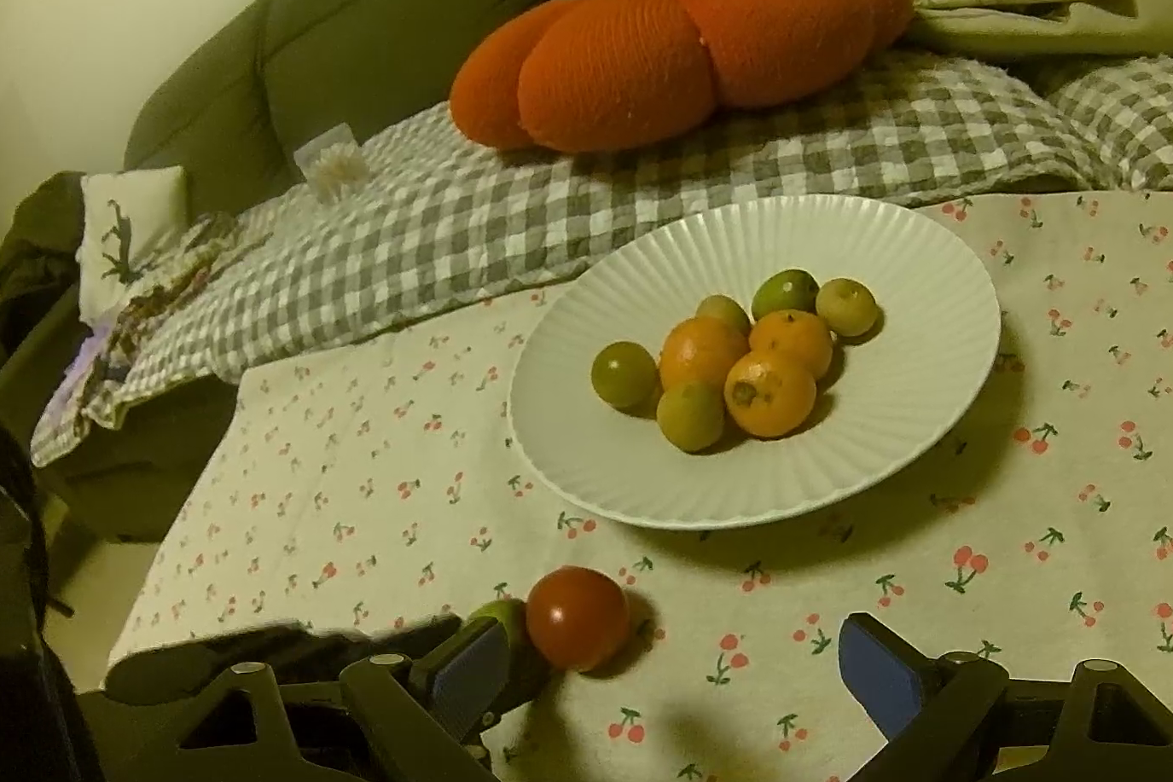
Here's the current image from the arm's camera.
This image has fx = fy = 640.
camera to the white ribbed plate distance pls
22.9 centimetres
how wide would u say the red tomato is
3.6 centimetres
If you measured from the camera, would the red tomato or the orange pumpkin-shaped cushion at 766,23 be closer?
the red tomato
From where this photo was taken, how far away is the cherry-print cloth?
18.9 centimetres
